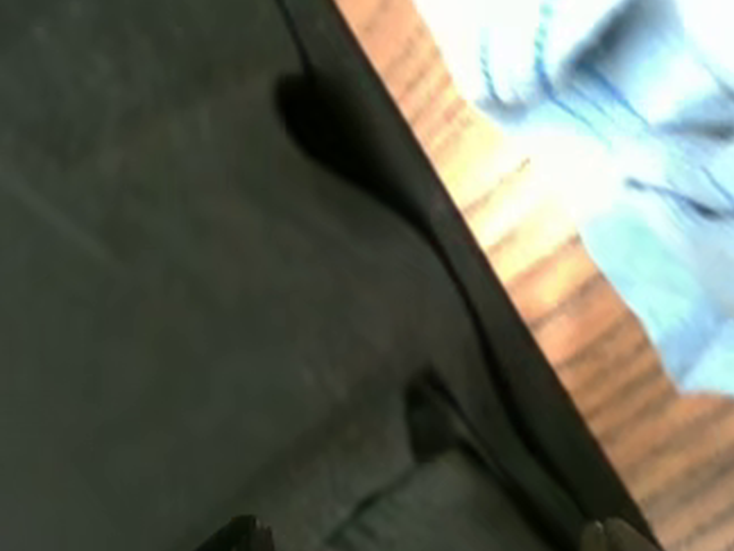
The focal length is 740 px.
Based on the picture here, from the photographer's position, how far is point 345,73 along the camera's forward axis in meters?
0.150

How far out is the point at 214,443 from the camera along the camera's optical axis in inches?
7.25

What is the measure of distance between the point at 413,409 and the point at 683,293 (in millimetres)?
61

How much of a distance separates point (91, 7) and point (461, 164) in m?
0.099

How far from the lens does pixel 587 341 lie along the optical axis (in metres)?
0.136

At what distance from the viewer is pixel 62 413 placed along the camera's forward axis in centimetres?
20.9

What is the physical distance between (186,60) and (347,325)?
2.73 inches

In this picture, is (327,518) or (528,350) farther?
(327,518)

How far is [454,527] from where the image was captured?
156 millimetres

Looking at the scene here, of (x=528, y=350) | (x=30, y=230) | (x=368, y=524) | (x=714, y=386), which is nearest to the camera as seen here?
(x=714, y=386)

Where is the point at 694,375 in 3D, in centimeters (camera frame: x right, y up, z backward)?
(5.7, -1.7, -12.3)

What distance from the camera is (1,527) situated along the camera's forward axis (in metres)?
0.232

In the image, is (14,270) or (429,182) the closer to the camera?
(429,182)

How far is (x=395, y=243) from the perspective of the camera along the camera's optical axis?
0.151 m

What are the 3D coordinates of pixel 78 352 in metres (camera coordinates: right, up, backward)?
(-0.076, -0.021, -0.201)

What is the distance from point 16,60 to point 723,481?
0.190 metres

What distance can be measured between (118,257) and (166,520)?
2.77 inches

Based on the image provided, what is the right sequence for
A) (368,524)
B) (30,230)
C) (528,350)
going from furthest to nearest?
(30,230) → (368,524) → (528,350)

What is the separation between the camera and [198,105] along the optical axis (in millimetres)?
169

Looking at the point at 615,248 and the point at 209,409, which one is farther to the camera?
the point at 209,409

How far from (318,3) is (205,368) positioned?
88 millimetres

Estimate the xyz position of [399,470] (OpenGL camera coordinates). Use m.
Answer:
(0.008, -0.043, -0.160)

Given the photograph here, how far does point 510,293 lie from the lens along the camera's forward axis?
14.1cm
